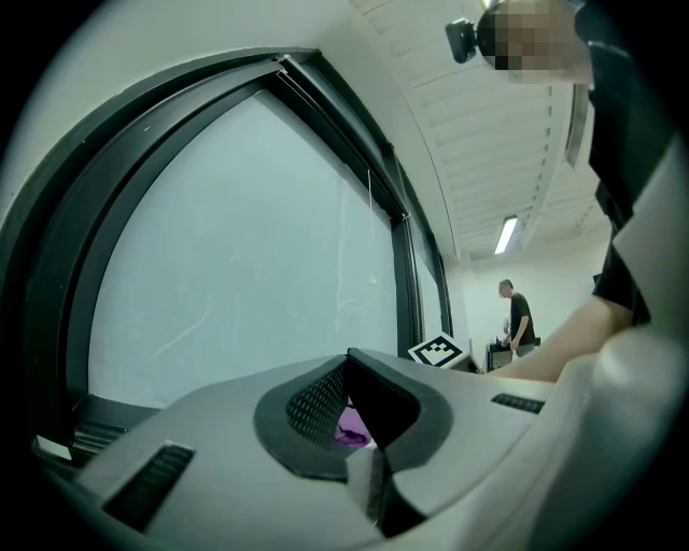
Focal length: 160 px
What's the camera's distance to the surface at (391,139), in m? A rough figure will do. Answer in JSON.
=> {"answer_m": 1.2}
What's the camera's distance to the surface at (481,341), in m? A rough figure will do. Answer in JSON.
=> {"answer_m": 2.2}
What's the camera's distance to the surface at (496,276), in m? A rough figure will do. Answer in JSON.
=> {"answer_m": 2.4}
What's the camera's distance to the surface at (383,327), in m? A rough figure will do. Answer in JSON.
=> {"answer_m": 0.5}
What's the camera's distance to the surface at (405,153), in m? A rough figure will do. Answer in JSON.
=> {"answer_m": 1.3}
